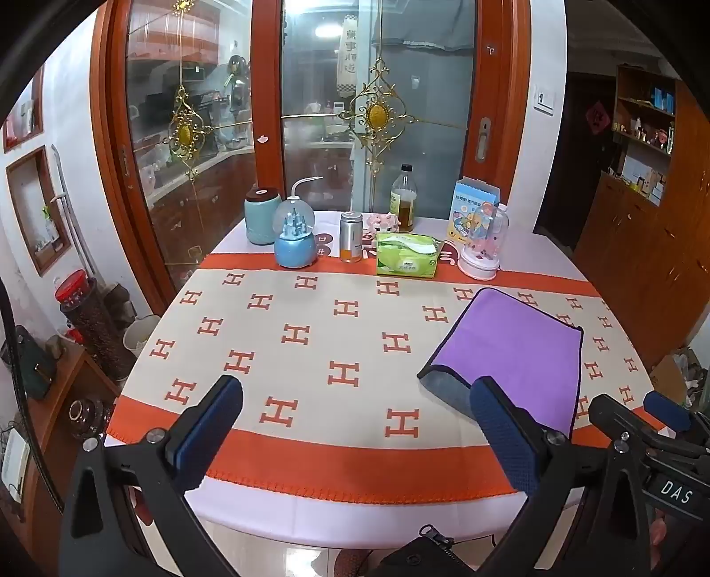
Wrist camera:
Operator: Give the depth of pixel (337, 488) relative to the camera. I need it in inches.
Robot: Approx. 11.0 inches
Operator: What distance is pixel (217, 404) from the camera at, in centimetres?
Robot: Approx. 8.7 centimetres
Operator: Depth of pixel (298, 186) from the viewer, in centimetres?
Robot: Approx. 89.2 centimetres
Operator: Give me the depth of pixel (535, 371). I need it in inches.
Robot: Approx. 15.9 inches
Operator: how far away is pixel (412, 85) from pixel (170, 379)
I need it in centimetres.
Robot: Approx. 97.3 centimetres
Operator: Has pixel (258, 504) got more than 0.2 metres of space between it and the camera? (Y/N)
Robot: Y
